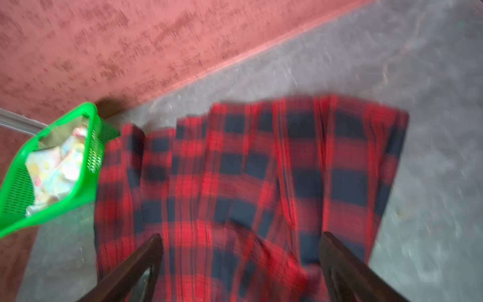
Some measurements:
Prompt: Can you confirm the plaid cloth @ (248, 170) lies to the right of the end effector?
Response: Yes.

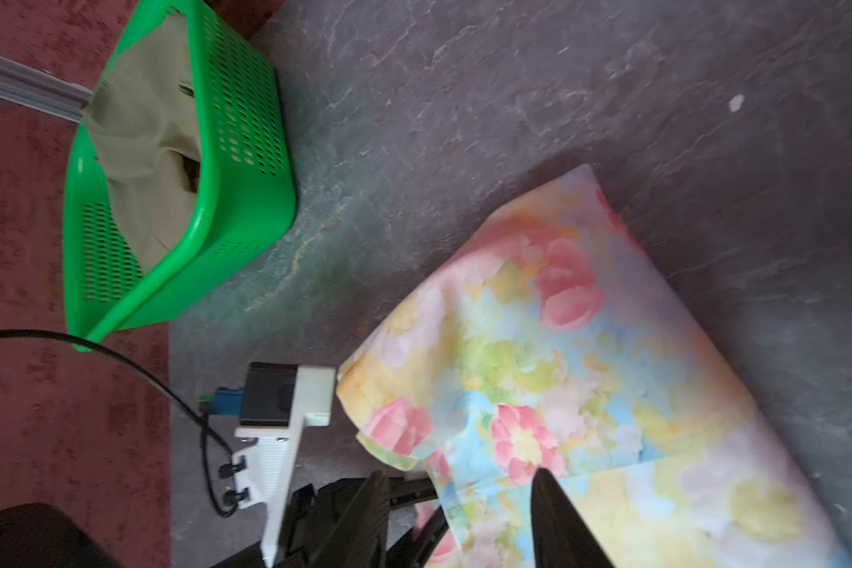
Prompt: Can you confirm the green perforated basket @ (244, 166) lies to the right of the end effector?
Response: No.

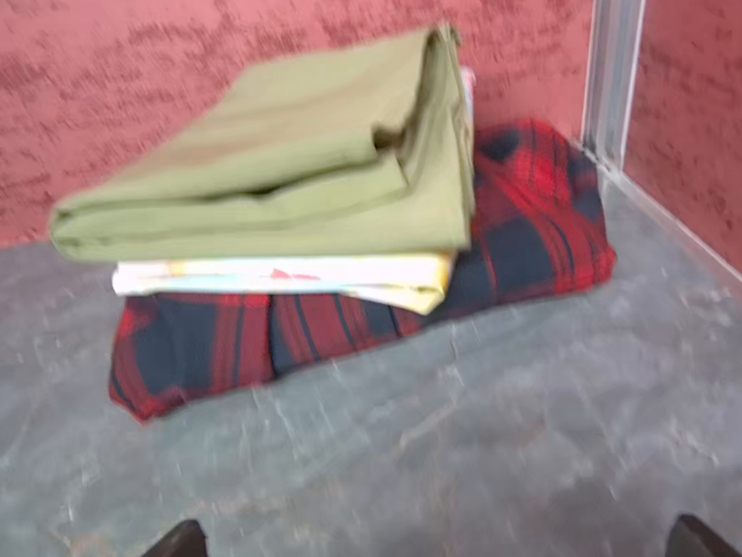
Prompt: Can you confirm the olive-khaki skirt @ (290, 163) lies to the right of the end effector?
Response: No.

